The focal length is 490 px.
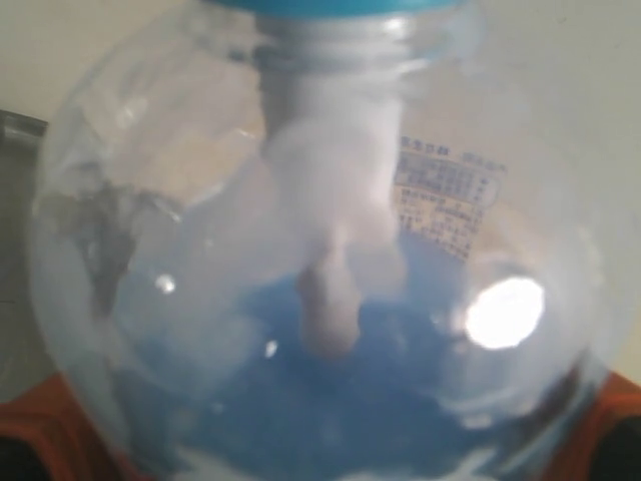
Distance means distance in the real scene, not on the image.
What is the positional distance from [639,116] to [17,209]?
1.183 feet

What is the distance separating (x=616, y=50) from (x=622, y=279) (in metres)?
0.16

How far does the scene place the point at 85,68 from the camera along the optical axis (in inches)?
13.21

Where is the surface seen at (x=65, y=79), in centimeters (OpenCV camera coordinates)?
(-16.4, -9.2, 32.2)

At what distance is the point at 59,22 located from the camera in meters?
0.36

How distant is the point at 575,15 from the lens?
29.8 cm

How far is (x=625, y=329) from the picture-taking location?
0.34 meters

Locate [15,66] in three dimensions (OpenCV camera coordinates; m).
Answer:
(-0.192, -0.099, 0.315)

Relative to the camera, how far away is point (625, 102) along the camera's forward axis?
1.009 ft

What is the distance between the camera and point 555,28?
0.31 m

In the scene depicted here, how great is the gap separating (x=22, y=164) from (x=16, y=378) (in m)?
0.12

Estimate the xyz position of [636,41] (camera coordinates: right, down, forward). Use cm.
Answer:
(18.4, -10.5, 28.8)

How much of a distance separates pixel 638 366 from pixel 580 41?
0.21 m

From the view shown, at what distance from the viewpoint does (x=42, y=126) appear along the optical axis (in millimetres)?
292

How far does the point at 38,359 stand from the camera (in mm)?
213

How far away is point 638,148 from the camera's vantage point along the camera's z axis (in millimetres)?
316

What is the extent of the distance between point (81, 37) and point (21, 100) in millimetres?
80
